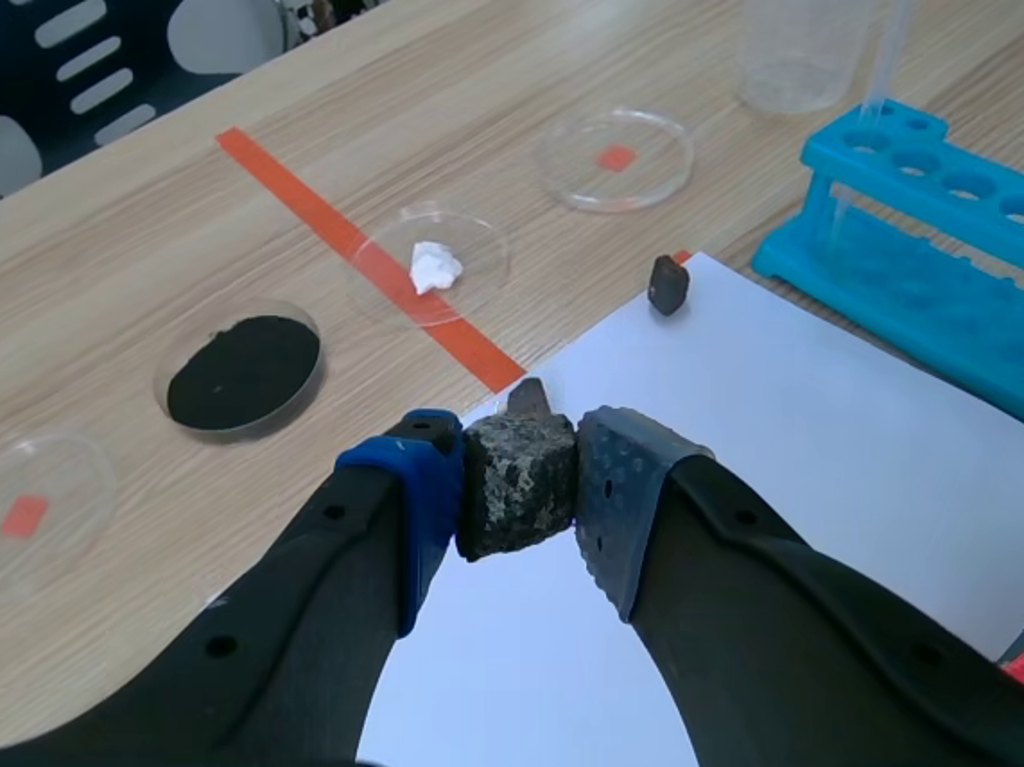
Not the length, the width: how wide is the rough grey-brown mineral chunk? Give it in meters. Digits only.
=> 0.023
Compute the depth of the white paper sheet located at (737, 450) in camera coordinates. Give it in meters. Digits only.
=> 0.300
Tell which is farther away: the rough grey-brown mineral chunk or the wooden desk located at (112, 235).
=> wooden desk
